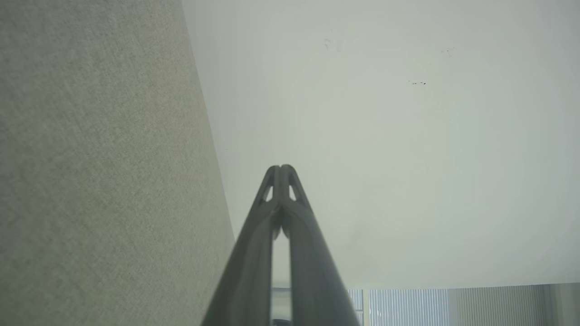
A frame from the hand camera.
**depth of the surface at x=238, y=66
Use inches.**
Somewhere near 19.4 inches.

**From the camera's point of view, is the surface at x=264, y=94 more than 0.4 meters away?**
yes

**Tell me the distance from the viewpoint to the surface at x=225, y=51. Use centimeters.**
I'd estimate 48.7 centimeters.

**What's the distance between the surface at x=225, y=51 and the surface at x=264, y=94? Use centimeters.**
I get 12.5 centimeters.

